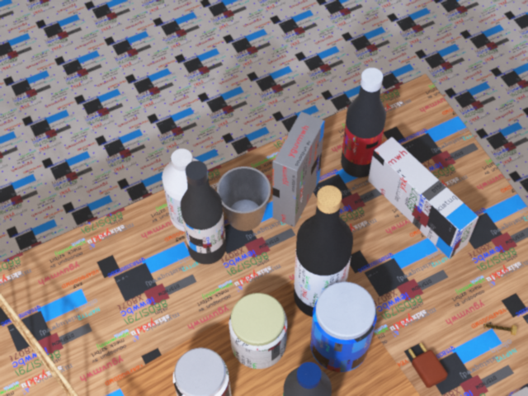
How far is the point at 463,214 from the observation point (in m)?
1.34

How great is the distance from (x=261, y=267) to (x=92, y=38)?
60.41 inches

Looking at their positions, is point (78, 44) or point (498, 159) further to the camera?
point (78, 44)

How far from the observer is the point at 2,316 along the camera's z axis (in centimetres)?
136.3

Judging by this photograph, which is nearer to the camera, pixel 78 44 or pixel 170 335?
pixel 170 335

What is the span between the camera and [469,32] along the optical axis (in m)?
2.72

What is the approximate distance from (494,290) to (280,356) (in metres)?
0.35

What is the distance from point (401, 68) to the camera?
2.65 metres

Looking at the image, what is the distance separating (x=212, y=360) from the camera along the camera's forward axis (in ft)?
3.90

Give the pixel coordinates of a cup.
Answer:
[244, 196]

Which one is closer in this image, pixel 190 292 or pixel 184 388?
pixel 184 388

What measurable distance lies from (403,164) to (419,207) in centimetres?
7.0

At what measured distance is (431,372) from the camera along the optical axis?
1292mm

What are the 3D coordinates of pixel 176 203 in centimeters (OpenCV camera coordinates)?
(-13.0, 0.8, 135.5)

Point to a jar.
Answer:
(258,331)

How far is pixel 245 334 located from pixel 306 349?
0.14 m

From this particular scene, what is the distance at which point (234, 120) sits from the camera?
8.425 feet

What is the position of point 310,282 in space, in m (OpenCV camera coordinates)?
(0.064, 0.117, 1.253)

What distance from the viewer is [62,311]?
1366 mm
